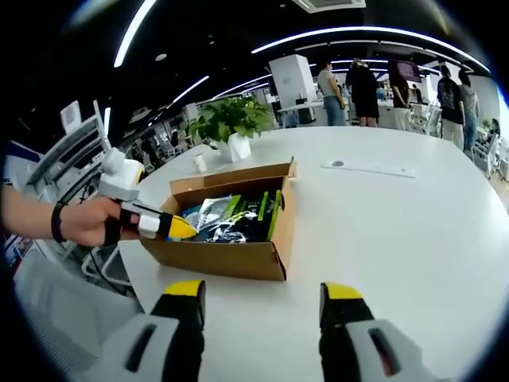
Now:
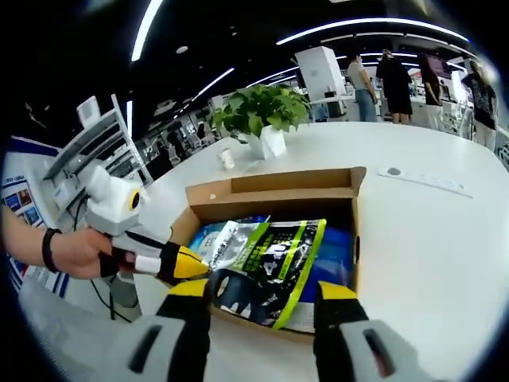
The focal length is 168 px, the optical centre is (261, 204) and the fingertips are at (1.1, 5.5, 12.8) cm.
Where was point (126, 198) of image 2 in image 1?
[136, 173]
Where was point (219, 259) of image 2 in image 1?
[204, 222]
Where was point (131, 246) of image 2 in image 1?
[136, 210]
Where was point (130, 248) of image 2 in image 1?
[136, 211]
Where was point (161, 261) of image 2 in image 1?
[160, 221]
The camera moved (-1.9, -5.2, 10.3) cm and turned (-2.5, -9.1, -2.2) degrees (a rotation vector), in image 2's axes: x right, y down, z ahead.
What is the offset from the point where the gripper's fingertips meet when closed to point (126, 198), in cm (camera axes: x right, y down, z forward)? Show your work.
In image 1: (136, 173)
Lens distortion: too large to triangulate
Estimated depth ~ 15.0 cm
Right of the camera ~ -15.9 cm
Down from the camera ~ -0.7 cm
Offset = (right, down, depth) - fingertips = (-15.9, -0.7, 15.0) - (1.1, 5.5, 12.8) = (-17.0, -6.2, 2.2) cm
Would closing now pinch that exact spot? no
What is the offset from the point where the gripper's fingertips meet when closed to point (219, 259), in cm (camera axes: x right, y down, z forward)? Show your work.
In image 1: (204, 222)
Lens distortion: small
Without the rotation = (204, 222) rotated by (2.5, 9.1, 2.2) degrees = (232, 212)
Shift in y = 212 - 259 = -47 px
Pixels from centre = 212 - 204 = 8 px
Depth = (focal length * move down - pixels from centre * move ahead) / shift = (168 * (-5.2) - 8 * 10.3) / (-47) = (-873.6 - 82.4) / (-47) = -956 / (-47) = 20.3 cm
Right of the camera ~ -5.4 cm
Down from the camera ~ 7.1 cm
Offset = (right, down, depth) - fingertips = (-5.4, 7.1, 20.3) - (1.1, 5.5, 12.8) = (-6.5, 1.6, 7.5) cm
Would closing now pinch that exact spot? no
